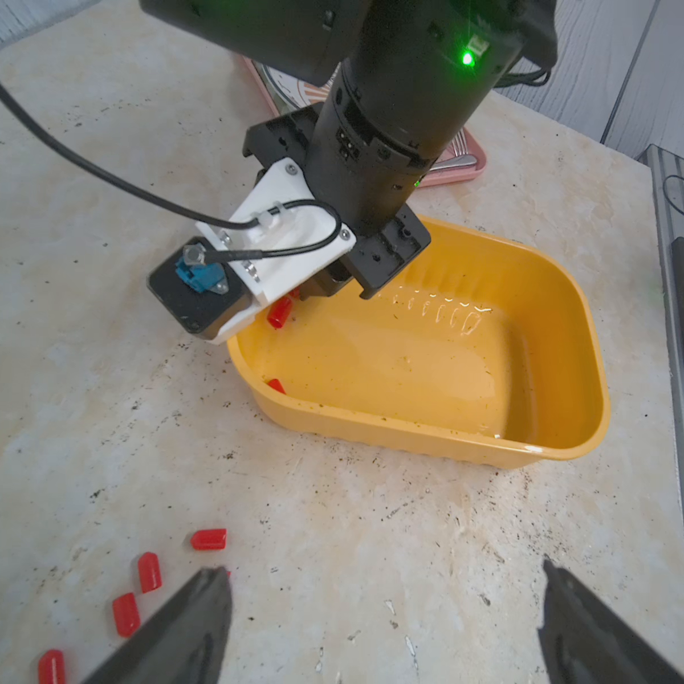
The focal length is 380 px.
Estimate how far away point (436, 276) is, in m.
0.322
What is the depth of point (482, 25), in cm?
11.3
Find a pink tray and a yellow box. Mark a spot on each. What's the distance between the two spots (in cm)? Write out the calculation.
Pink tray: at (463, 174), depth ≈ 42.5 cm
Yellow box: at (459, 369), depth ≈ 30.6 cm
Difference across the image ≈ 20.2 cm
Depth difference = 42.5 - 30.6 = 11.9 cm
Distance = √(difference across the image² + depth difference²) = √(20.2² + 11.9²) = 23.4 cm
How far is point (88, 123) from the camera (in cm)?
33.7
